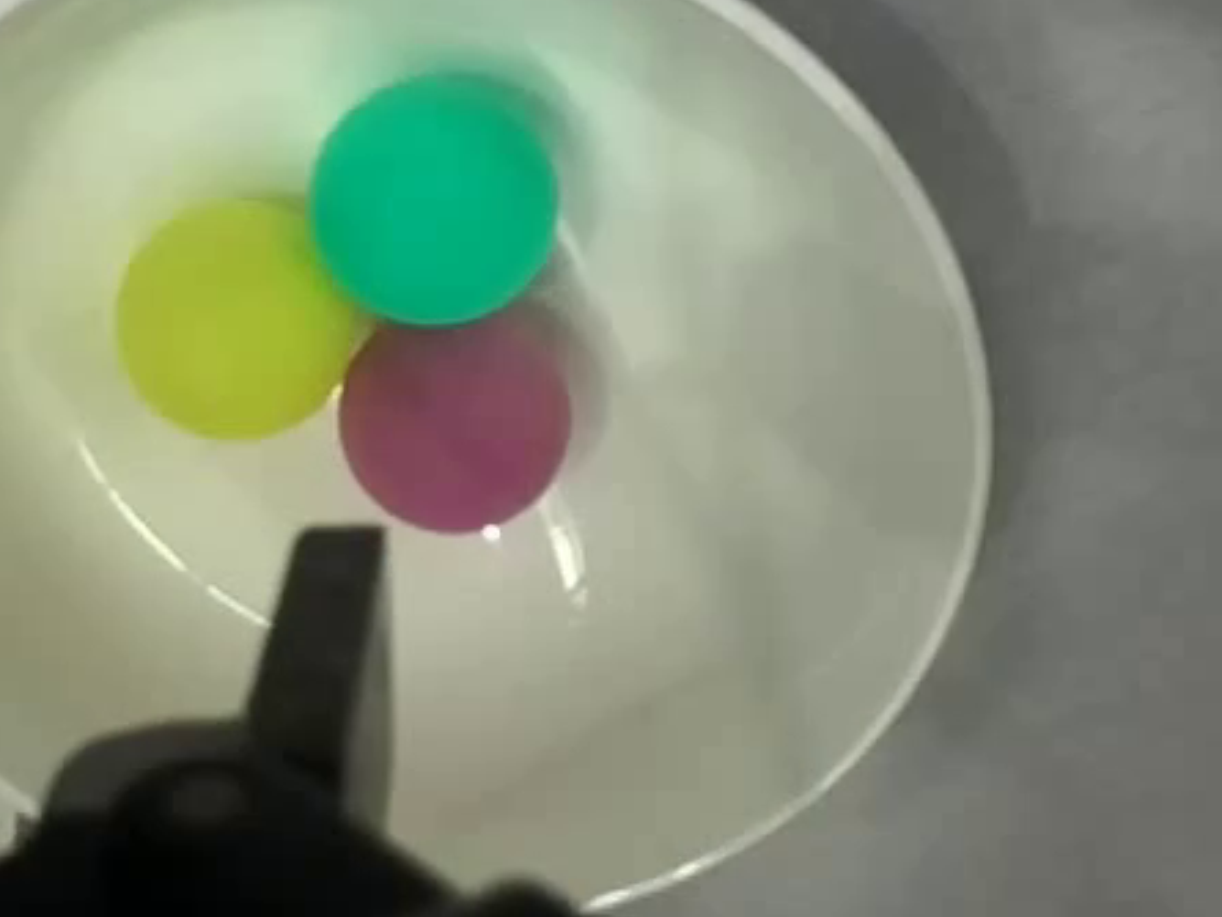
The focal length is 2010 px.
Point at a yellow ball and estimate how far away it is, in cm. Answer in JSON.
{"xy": [237, 333], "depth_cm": 32.9}
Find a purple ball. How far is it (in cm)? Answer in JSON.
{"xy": [457, 393], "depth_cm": 33.4}
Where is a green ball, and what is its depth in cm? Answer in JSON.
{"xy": [432, 201], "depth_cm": 31.6}
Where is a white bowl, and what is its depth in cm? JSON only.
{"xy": [665, 641], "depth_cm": 35.2}
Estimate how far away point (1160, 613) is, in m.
0.389
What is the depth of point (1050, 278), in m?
0.357
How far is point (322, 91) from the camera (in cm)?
33.1
